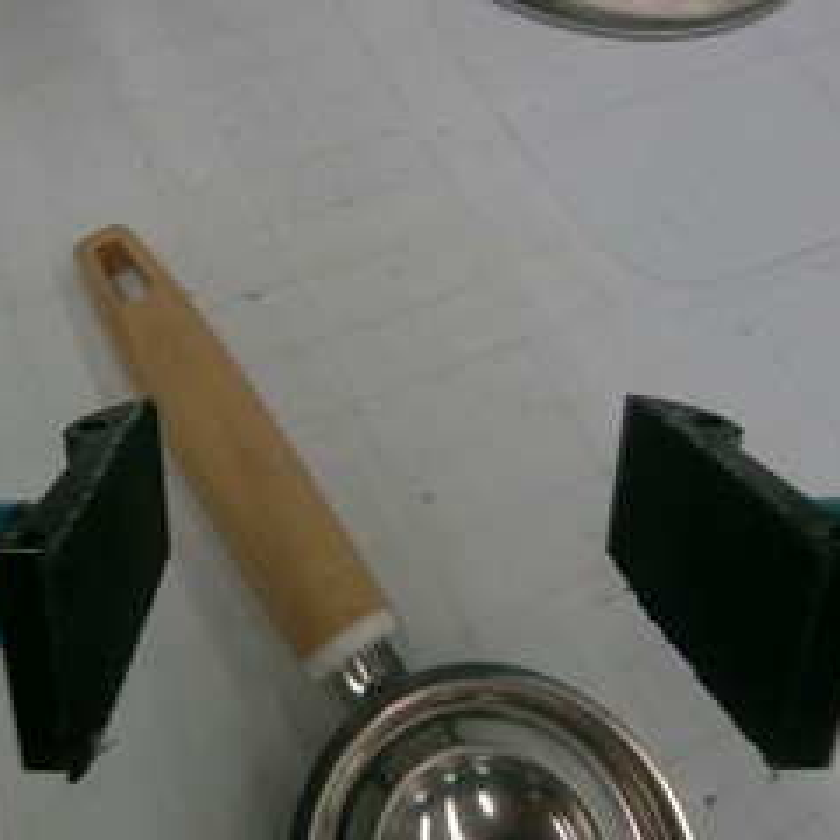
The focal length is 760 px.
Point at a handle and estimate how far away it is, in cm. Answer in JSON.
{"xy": [299, 561], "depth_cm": 14.8}
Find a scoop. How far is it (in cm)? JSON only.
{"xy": [474, 754], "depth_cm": 14.3}
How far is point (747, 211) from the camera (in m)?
0.214
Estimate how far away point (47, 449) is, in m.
0.179
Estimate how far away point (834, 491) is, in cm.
17.7
